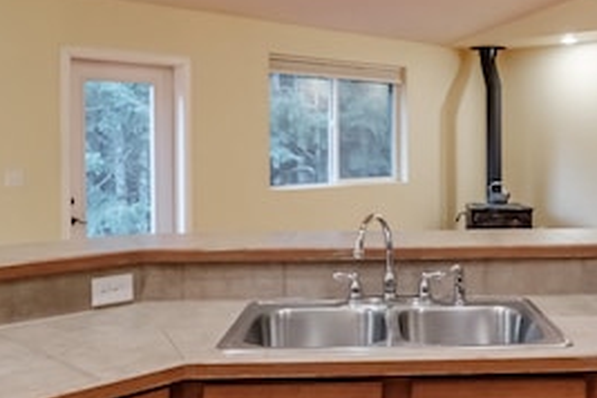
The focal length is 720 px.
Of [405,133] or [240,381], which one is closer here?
[240,381]

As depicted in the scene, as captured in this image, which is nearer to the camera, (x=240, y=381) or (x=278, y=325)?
(x=240, y=381)

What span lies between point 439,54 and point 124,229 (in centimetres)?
317

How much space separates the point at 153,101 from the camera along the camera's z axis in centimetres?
463

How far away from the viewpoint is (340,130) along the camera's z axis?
5713 millimetres

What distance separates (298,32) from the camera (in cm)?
518

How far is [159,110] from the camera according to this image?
183 inches

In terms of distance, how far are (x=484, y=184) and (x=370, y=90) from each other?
1485 millimetres

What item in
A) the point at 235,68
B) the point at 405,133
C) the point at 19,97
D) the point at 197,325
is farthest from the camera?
the point at 405,133

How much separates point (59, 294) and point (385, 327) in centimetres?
89

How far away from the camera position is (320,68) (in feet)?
17.8

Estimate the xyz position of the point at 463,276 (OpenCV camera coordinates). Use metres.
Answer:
(0.50, 0.23, 2.12)

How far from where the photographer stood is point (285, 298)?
2166 mm

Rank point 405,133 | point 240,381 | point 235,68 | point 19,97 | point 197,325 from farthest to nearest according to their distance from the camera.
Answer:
point 405,133
point 235,68
point 19,97
point 197,325
point 240,381

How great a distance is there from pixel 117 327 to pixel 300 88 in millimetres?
3687

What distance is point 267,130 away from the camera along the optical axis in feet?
16.6

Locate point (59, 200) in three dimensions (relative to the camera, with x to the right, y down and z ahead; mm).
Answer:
(-1277, -3, 4182)

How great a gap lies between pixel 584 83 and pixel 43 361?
205 inches

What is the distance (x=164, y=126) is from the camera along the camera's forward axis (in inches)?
183

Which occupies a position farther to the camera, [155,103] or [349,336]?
[155,103]

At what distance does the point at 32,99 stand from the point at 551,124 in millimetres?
4110

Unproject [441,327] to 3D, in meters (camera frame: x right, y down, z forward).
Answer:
(0.41, 0.37, 2.04)

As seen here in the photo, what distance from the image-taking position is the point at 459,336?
6.68ft
